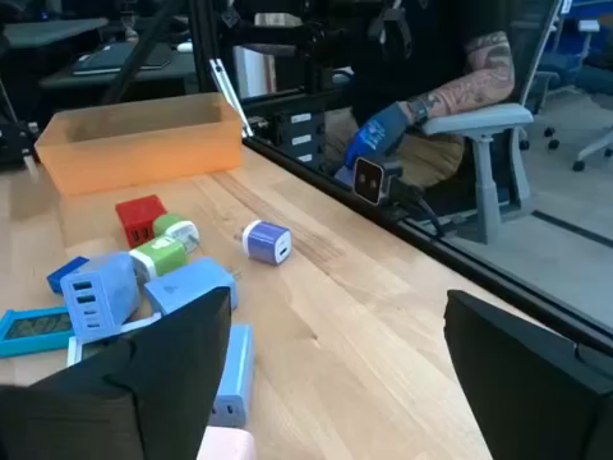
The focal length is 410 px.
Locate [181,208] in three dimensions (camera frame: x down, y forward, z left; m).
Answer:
(-0.024, 0.475, 0.145)

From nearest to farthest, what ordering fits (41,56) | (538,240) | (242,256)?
(242,256)
(41,56)
(538,240)

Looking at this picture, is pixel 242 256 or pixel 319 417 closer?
pixel 319 417

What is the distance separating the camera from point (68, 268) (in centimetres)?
34.9

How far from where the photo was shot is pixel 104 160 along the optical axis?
504 millimetres

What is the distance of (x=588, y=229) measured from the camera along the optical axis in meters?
1.97

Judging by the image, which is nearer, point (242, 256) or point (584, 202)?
point (242, 256)

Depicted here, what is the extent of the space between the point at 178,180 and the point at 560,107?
13.332 feet

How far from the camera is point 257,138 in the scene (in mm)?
672

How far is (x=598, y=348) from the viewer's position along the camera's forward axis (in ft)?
0.92

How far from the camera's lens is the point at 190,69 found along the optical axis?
917 millimetres

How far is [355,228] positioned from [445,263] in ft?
0.32

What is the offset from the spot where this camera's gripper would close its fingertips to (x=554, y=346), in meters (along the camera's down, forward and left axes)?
(0.001, -0.036, -0.036)

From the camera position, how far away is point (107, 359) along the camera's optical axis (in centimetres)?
6.5

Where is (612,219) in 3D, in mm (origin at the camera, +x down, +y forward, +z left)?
(-53, 2049, -1503)

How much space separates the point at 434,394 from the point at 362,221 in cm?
21.5

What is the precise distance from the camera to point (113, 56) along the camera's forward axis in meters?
0.98

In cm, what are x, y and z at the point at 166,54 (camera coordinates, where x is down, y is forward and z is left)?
(-43.3, 101.0, 34.6)

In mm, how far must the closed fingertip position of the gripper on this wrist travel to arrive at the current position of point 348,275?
249

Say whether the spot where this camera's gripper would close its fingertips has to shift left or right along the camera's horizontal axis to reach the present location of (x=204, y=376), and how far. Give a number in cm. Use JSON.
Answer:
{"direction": "left", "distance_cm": 2.9}

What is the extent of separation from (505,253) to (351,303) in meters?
1.70

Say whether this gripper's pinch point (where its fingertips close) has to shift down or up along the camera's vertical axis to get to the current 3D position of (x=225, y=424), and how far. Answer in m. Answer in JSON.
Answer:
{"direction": "down", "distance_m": 0.089}

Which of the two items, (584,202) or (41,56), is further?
(584,202)

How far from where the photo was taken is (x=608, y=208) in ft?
7.03

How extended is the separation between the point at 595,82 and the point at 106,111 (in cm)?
273.6

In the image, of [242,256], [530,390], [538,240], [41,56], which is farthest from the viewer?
[538,240]

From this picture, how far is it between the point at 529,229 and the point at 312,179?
5.893 feet
